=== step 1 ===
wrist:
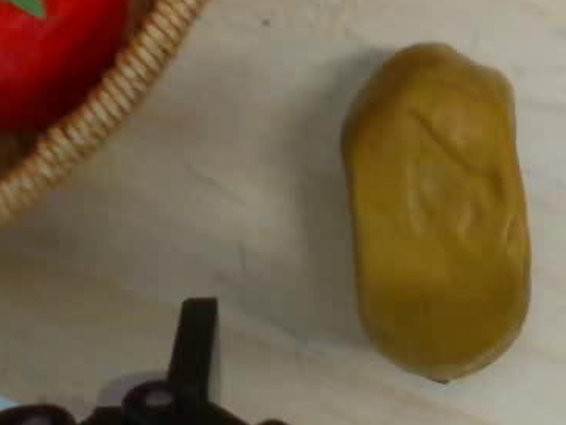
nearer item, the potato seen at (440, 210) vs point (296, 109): potato seen at (440, 210)
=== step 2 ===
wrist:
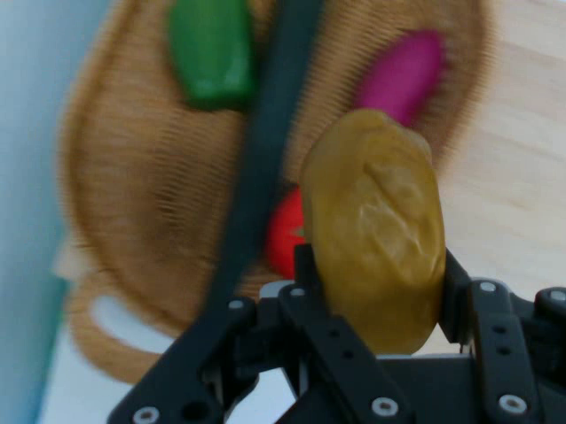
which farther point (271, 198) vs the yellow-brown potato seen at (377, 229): point (271, 198)
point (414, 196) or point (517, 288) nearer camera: point (414, 196)
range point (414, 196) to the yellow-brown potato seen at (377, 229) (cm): 1.5
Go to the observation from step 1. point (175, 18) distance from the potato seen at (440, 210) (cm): 8.2
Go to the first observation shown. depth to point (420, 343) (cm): 25.0
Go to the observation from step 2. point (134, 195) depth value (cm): 44.3
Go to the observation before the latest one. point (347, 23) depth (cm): 29.2
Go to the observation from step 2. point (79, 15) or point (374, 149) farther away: point (79, 15)
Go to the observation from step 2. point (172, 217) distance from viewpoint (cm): 44.1
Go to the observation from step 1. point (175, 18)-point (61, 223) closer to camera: point (175, 18)
